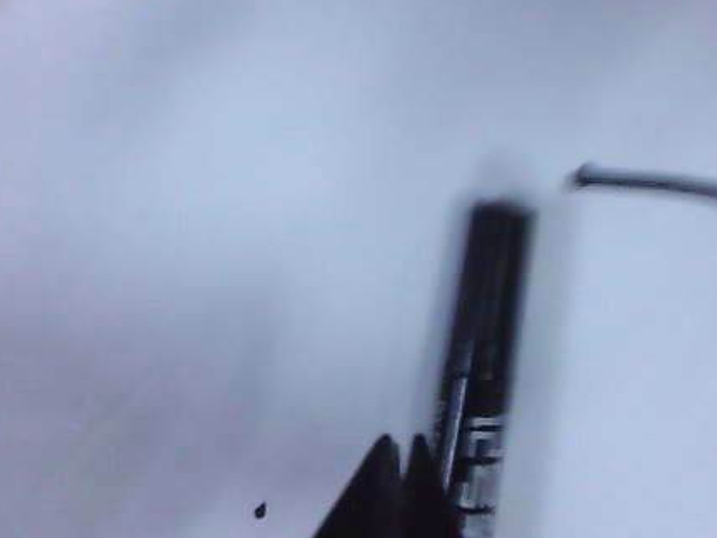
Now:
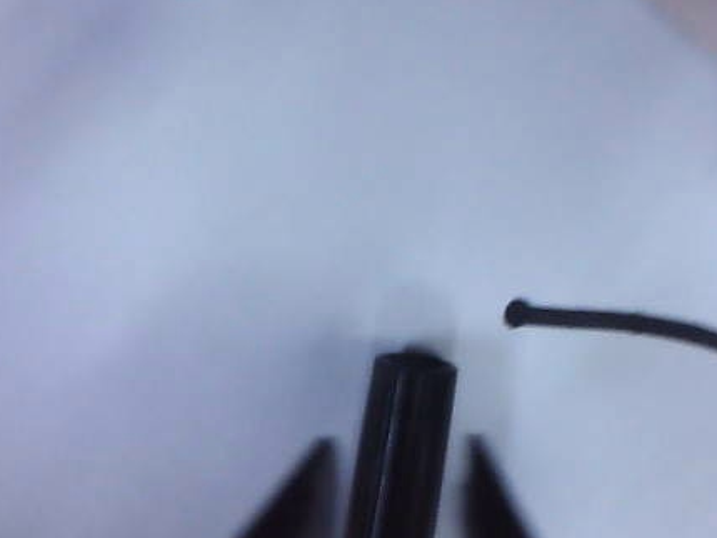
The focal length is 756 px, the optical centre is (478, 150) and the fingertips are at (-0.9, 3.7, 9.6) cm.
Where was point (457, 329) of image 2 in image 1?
[537, 185]
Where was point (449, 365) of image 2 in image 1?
[530, 205]
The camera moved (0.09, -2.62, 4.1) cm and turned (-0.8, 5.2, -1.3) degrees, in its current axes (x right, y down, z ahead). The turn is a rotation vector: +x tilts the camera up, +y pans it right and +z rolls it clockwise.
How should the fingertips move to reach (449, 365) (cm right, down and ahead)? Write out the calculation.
Match in image 1: (530, 205)
Lens distortion: small
Corrected for the turn = (530, 205) rotated by (0.8, -5.2, 1.3) degrees = (460, 195)
Shift in y = 195 - 365 = -170 px
Pixels from centre = 195 - 150 = 45 px
Depth = (focal length × move down - pixels from centre × move ahead) / shift = (756 × (-2.62) - 45 × 4.1) / (-170) = (-1980.72 - 184.5) / (-170) = -2165.22 / (-170) = 12.7 cm
Right of the camera = (x - centre x) × depth / focal length = (449 - 478) × 12.7 / 756 = -0.5 cm
Down from the camera = (y - centre y) × depth / focal length = (365 - 150) × 12.7 / 756 = 3.6 cm
From the fingertips = (right, down, depth) - fingertips = (-0.5, 3.6, 12.7) - (-0.9, 3.7, 9.6) = (0.4, -0.1, 3.1) cm
Is that point where the fingertips would close? no
